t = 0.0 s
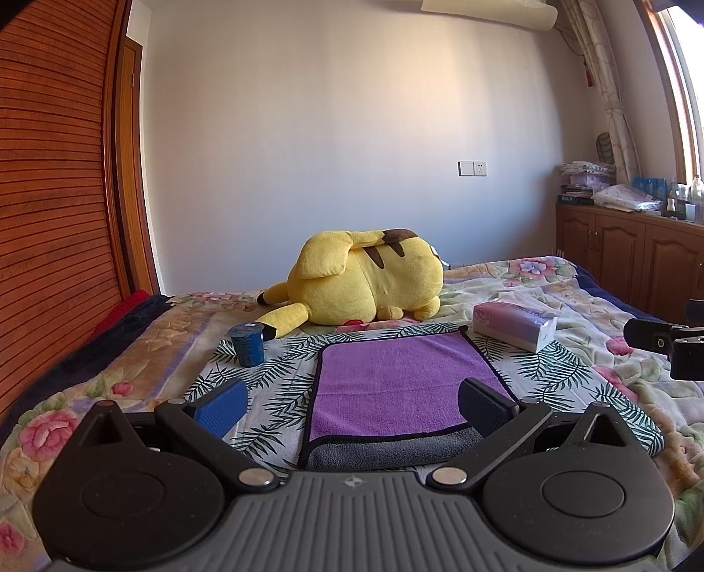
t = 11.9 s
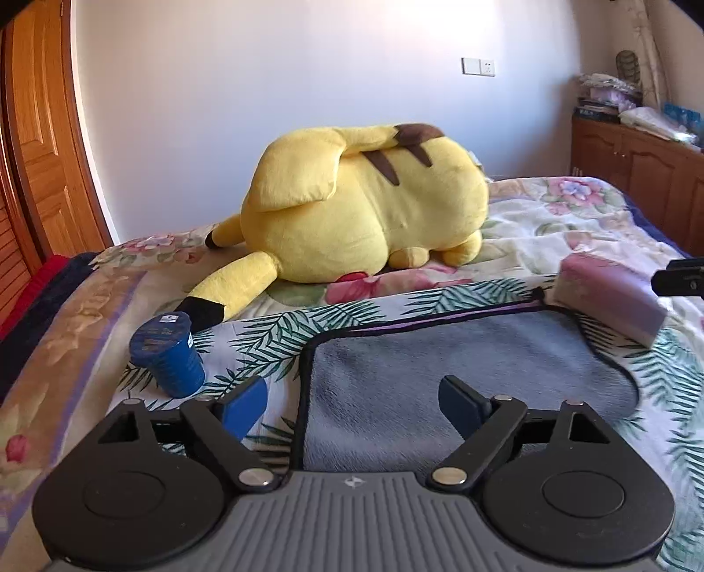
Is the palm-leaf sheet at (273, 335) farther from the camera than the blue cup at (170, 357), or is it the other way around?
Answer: The palm-leaf sheet.
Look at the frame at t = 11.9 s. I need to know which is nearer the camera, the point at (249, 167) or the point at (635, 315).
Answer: The point at (635, 315).
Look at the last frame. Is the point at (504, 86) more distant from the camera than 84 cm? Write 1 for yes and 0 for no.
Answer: 1
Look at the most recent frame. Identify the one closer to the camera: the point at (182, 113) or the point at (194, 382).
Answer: The point at (194, 382).
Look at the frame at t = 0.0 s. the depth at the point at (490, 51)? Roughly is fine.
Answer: Around 138 cm.
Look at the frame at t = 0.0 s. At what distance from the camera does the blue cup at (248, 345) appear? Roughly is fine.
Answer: Around 54 cm.
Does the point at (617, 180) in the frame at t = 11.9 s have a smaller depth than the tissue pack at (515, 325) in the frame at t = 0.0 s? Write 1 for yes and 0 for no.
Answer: 0
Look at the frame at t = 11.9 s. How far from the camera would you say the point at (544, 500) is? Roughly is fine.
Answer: Around 5 cm.
